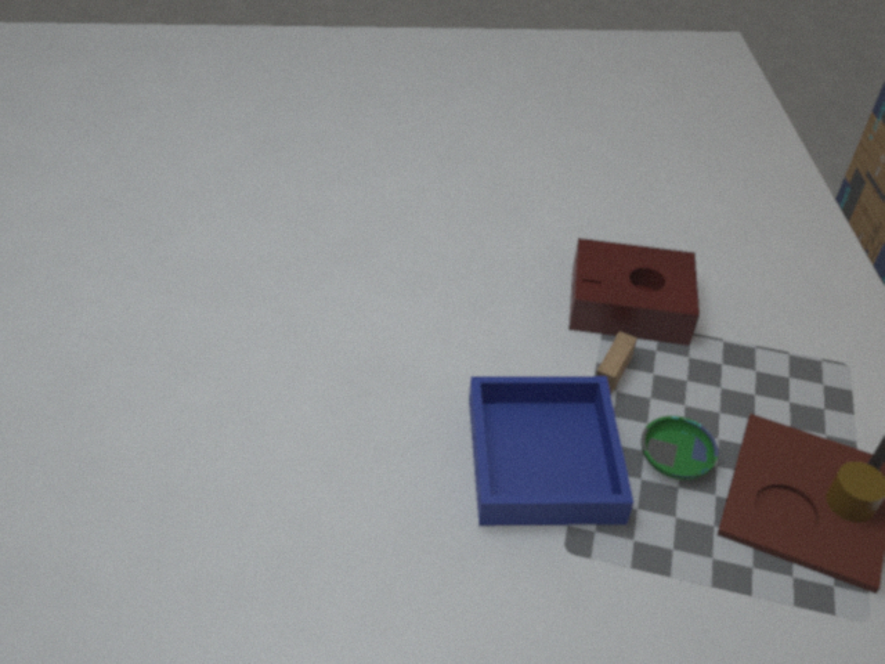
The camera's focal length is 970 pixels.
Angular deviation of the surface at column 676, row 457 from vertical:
90 degrees
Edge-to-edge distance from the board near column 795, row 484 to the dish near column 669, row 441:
0.7 inches
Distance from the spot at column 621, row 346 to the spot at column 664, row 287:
3.2 inches
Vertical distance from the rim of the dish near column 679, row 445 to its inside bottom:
0.4 inches
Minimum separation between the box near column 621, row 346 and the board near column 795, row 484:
4.5 inches
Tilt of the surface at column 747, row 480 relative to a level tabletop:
0 degrees
